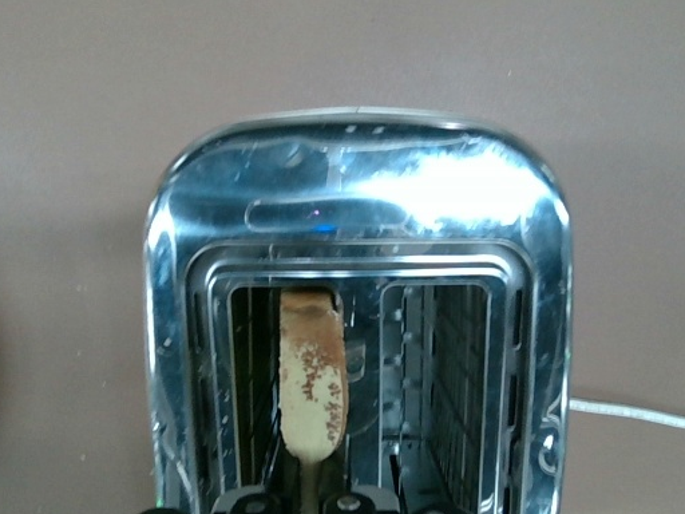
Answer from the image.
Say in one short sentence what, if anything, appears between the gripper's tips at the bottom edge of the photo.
A thin brownish stem appears between the gripper's tips, though it isn't clear whether they are touching it.
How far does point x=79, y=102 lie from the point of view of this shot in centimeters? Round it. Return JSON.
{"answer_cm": 34}
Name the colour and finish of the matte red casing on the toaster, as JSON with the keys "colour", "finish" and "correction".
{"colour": "silver", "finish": "shiny metallic", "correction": "The toaster's casing is not matte red."}
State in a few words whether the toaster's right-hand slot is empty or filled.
Appears empty
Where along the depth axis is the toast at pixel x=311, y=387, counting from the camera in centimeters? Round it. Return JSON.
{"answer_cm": 15}
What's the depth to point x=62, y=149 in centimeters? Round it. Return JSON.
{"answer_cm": 34}
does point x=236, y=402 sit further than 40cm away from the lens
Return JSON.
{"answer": false}
